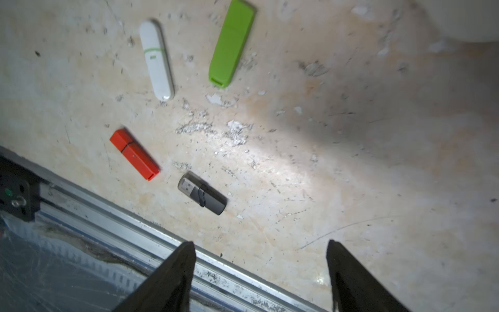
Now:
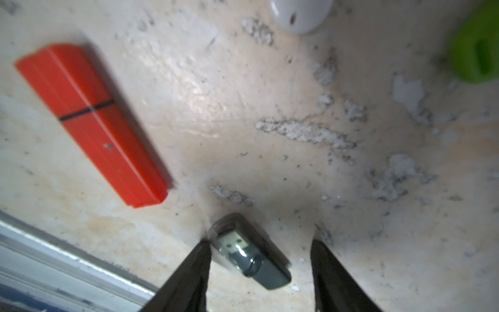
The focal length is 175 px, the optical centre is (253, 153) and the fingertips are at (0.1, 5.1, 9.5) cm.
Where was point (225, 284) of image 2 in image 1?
[204, 224]
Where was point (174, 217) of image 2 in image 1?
[166, 185]
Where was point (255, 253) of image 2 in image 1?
[197, 189]
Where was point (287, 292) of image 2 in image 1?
[237, 221]
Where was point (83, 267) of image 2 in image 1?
[143, 227]
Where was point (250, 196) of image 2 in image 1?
[188, 163]
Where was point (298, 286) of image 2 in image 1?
[240, 215]
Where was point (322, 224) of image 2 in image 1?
[224, 167]
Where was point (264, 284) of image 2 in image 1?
[215, 211]
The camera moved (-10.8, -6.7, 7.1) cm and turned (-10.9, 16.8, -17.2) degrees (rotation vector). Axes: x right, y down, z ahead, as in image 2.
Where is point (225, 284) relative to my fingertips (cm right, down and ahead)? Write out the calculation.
In image 1: (204, 224)
Lens distortion: small
Corrected for the turn = (204, 224) rotated by (10.9, -16.8, 17.2) degrees = (130, 168)
Disparity in y = 168 - 284 = -116 px
Pixels from centre = 168 - 153 = 15 px
Depth = (focal length · move down - pixels from centre · move ahead) / disparity = (175 · (-6.7) - 15 · 7.1) / (-116) = (-1172.5 - 106.5) / (-116) = -1279 / (-116) = 11.0 cm
Right of the camera ≈ -1.8 cm
Down from the camera ≈ 7.7 cm
Offset = (right, down, depth) - fingertips = (-1.8, 7.7, 11.0) - (0.1, 5.1, 9.5) = (-1.9, 2.6, 1.5) cm
Would closing now pinch that exact spot? no
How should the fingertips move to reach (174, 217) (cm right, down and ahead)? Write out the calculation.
In image 1: (166, 185)
Lens distortion: small
Corrected for the turn = (166, 185) rotated by (10.9, -16.8, 17.2) degrees = (87, 113)
Disparity in y = 113 - 217 = -104 px
Pixels from centre = 113 - 153 = -40 px
Depth = (focal length · move down - pixels from centre · move ahead) / disparity = (175 · (-6.7) - (-40) · 7.1) / (-104) = (-1172.5 - (-284)) / (-104) = -888.5 / (-104) = 8.5 cm
Right of the camera ≈ -3.9 cm
Down from the camera ≈ 2.9 cm
Offset = (right, down, depth) - fingertips = (-3.9, 2.9, 8.5) - (0.1, 5.1, 9.5) = (-4.0, -2.2, -1.0) cm
Would closing now pinch that exact spot? no
